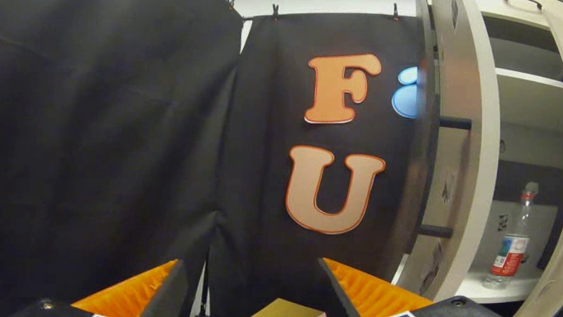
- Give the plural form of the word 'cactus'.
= The plural of 'cactus' is 'cacti' or 'cactuses'.
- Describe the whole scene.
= Black fabric hangs across most of the view, with two orange letter cutouts and part of a blue shape on it. To the right are pale shelves holding a clear bottle with a red and blue label. Orange gripper fingers reach in from the bottom edge.
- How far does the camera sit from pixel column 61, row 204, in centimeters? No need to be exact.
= 43
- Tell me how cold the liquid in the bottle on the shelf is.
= I can't tell the temperature of the bottle's contents from a photo.
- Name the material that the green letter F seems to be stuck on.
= The F is orange, not green; it's on black fabric.
